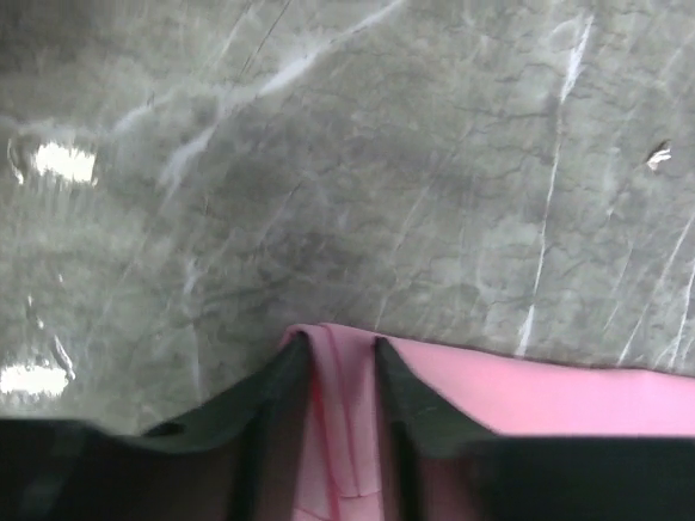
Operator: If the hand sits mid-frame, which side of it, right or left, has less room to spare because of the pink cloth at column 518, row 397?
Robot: Right.
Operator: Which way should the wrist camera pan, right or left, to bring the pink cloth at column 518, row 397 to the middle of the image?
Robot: Right.
